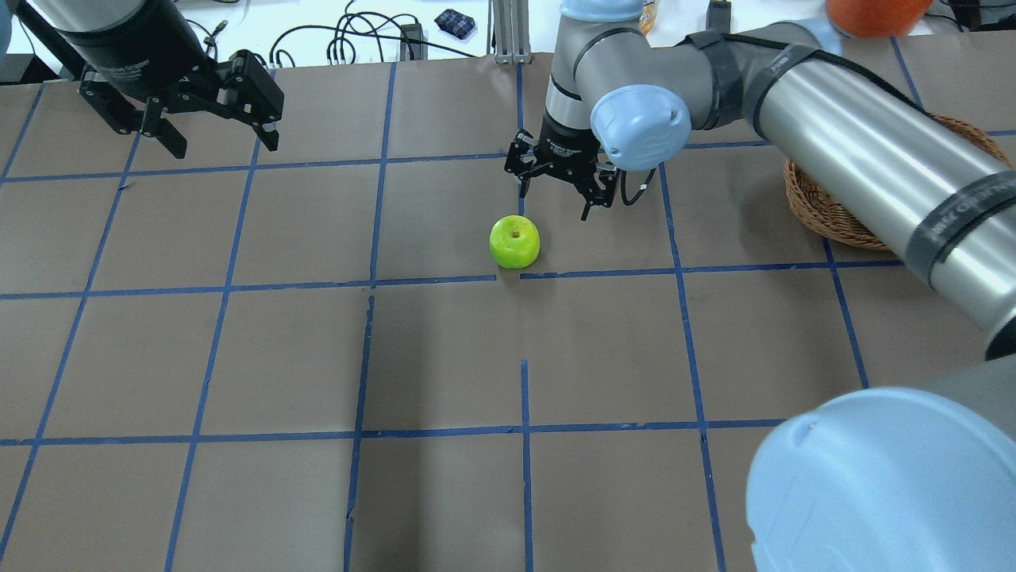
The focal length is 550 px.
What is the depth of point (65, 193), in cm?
100.3
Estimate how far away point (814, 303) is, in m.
0.84
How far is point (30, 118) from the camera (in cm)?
109.2
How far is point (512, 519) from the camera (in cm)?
74.0
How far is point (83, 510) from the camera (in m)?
0.77
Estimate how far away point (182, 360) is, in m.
0.86
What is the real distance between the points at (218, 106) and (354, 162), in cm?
53.4
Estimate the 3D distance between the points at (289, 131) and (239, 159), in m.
0.10
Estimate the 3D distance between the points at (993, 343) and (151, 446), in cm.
95.0
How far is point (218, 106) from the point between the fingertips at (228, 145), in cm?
8.2
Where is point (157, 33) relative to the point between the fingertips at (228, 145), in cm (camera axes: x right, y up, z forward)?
2.5, 4.2, -14.9
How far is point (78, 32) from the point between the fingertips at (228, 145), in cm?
17.7
